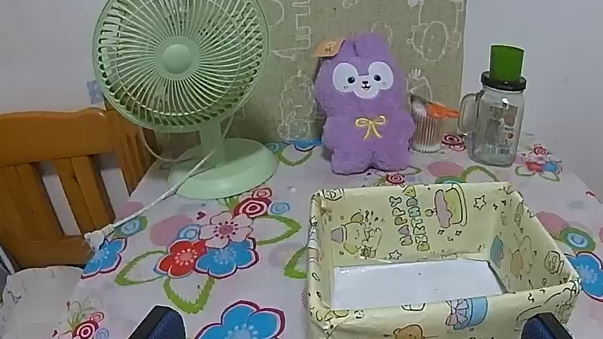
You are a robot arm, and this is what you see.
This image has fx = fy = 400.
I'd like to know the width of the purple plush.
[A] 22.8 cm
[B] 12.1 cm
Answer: B
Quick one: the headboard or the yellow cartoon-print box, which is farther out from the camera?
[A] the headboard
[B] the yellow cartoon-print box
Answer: A
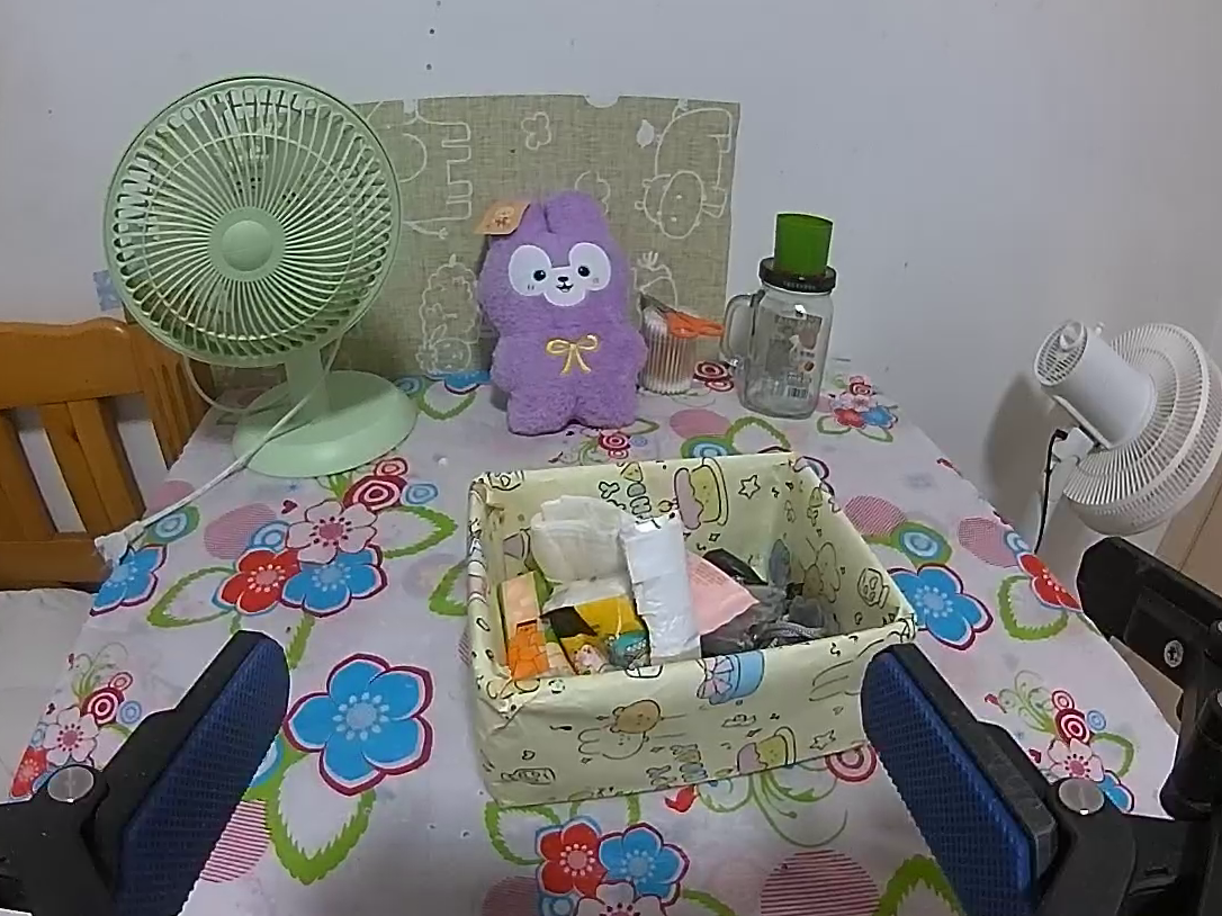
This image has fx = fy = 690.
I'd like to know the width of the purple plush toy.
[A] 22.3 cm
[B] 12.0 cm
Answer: B
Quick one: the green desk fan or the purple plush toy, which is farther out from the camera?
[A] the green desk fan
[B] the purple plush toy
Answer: B
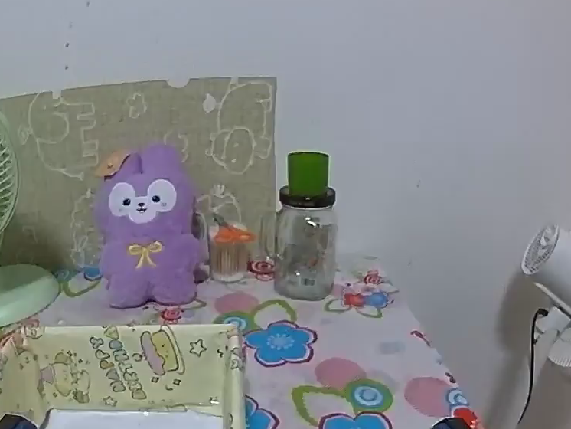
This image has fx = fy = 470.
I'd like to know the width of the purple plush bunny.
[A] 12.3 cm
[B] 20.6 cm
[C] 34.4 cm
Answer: A
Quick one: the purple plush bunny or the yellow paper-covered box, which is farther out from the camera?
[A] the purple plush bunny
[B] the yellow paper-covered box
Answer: A
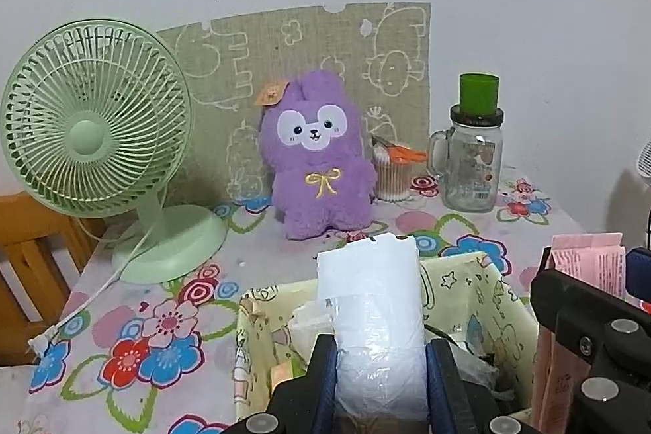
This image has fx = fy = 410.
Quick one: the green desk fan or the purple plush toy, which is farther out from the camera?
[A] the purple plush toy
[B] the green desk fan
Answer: A
